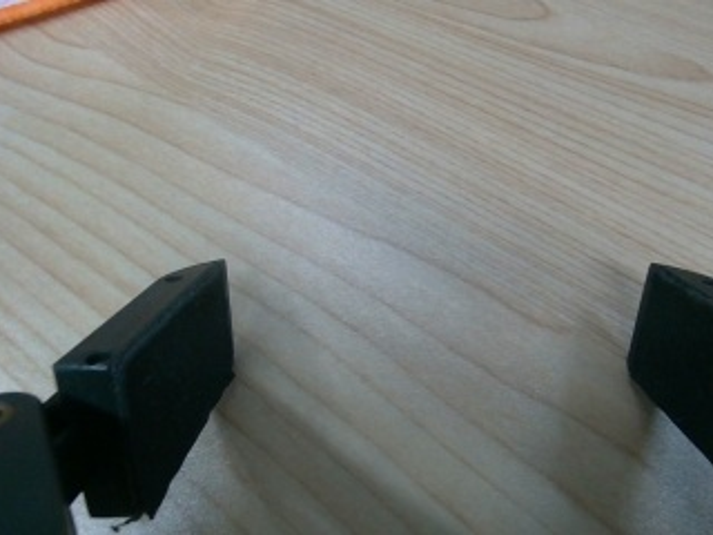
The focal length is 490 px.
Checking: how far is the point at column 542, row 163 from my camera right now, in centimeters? 12.1 centimeters.
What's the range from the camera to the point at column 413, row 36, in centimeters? 14.6 centimeters.
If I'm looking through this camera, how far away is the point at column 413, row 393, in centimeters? 9.7 centimeters.
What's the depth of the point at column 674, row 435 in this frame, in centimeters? 9.0 centimeters.
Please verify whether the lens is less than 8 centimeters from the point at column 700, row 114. No.
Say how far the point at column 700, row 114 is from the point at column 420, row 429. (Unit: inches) 4.5 inches.
